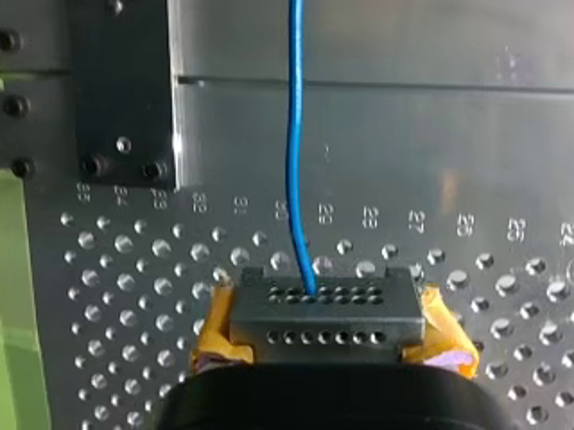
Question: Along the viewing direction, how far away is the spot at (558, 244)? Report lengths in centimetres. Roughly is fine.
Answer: roughly 21 centimetres

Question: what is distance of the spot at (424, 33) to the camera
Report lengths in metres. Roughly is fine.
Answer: roughly 0.21 metres

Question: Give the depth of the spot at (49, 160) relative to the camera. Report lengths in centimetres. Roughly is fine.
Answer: roughly 27 centimetres

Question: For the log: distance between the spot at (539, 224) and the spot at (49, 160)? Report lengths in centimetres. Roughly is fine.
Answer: roughly 23 centimetres

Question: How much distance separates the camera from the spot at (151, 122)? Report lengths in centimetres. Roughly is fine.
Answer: roughly 25 centimetres

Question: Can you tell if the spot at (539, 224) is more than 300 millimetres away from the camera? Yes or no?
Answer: no

